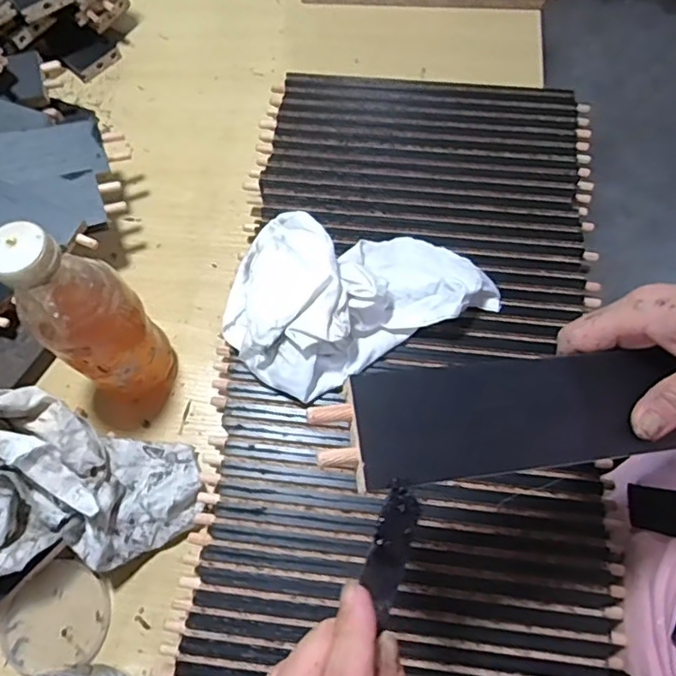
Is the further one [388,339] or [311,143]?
[311,143]

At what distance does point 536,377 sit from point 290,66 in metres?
0.527

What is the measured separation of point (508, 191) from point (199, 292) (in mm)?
305

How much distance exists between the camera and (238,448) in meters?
0.457

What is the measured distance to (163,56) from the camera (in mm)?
687

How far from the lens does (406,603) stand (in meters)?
0.408

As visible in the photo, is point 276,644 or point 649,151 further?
point 649,151

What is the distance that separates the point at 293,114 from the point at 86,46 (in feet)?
0.902

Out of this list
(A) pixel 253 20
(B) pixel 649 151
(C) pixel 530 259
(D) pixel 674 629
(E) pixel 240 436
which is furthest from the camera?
(B) pixel 649 151

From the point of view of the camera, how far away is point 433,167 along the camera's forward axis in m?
0.552

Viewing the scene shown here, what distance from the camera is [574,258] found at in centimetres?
51.2

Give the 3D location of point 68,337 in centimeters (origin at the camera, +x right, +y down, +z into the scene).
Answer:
(-18.2, 0.0, 39.8)

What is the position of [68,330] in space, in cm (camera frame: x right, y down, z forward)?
(-18.0, -0.5, 39.3)

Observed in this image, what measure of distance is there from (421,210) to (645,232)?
1361 mm

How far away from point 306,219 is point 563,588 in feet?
1.099

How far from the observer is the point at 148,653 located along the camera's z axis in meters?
0.448

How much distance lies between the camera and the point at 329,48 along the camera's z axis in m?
0.688

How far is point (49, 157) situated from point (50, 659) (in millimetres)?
415

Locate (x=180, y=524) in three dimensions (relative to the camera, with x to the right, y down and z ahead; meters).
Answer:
(-0.125, 0.149, 0.468)

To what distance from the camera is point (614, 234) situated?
1619 mm

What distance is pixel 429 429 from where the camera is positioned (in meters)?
0.280

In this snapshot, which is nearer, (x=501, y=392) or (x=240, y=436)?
(x=501, y=392)

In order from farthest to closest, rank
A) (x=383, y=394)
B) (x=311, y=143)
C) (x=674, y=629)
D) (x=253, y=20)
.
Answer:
(x=253, y=20)
(x=311, y=143)
(x=674, y=629)
(x=383, y=394)
